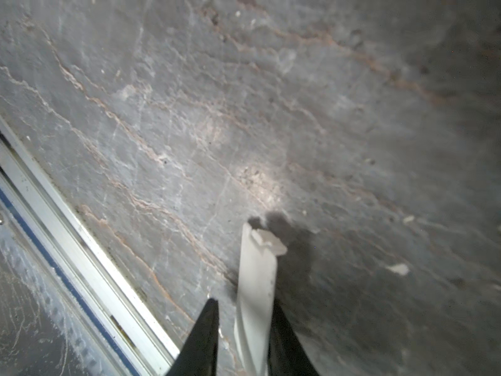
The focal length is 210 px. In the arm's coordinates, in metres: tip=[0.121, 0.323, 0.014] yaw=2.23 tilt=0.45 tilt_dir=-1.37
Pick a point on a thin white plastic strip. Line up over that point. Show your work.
Thin white plastic strip: at (256, 276)
Spot straight below the gripper: (240, 309)
Gap right in the image: about 0.007 m
Gap up in the image: about 0.019 m
Image right, in the arm's axes = (cos(yaw), sin(yaw)) = (cos(2.23), sin(2.23)) = (-0.612, 0.790)
Image up, in the arm's axes = (-sin(yaw), cos(yaw)) = (-0.790, -0.612)
Move = gap right * image right + gap up * image up = 0.007 * (-0.612, 0.790) + 0.019 * (-0.790, -0.612) = (-0.019, -0.006) m
Goal = tip + move = (0.121, 0.323) + (-0.019, -0.006) = (0.102, 0.317) m
Length of the move = sqrt((-0.019)^2 + (-0.006)^2) = 0.01992 m
Already lined up (within 0.02 m)? 0.01992 < 0.02, so yes
